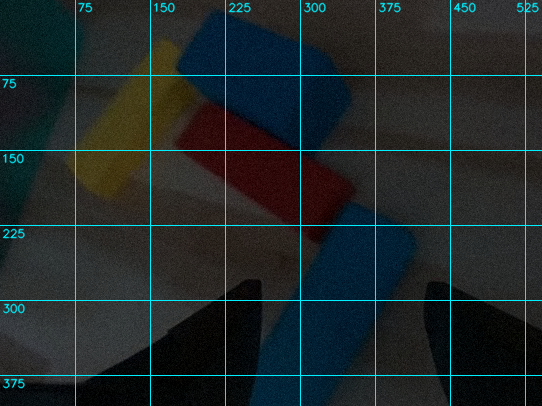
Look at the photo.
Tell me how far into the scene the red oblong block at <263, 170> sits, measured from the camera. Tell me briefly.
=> Maybe 159 mm.
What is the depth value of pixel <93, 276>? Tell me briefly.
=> 202 mm from the camera.
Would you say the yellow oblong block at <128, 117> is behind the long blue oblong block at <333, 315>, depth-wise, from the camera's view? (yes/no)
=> Yes.
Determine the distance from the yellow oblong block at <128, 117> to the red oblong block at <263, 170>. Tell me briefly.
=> I'd say 79 mm.
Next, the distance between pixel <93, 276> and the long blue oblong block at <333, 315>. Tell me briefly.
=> Roughly 123 mm.
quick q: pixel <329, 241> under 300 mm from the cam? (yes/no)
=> Yes.
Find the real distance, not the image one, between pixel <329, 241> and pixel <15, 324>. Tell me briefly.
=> 167 mm or so.
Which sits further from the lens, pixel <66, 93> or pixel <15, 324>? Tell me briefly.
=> The more distant is pixel <66, 93>.
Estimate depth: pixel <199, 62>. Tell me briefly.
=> The depth is 172 mm.
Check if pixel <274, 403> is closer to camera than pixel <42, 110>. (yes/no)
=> Yes.
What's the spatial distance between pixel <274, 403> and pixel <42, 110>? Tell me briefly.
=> About 198 mm, straight-line.
